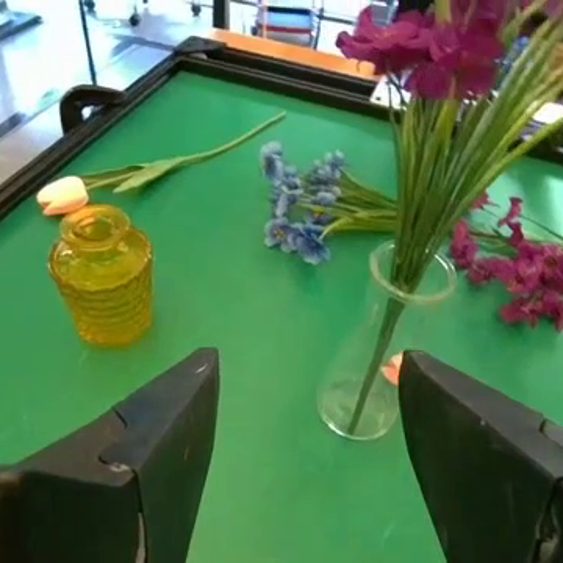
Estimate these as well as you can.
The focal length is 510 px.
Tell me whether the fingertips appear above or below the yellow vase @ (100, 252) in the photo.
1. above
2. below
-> 2
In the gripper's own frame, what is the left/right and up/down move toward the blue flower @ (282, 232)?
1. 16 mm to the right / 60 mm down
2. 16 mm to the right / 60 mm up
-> 1
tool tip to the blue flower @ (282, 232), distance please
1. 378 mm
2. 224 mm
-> 1
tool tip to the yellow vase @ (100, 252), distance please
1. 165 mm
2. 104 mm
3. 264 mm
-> 3
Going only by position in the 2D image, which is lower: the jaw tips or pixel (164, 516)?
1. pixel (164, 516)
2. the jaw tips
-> 1
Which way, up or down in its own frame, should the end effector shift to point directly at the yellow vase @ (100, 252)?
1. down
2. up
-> 1
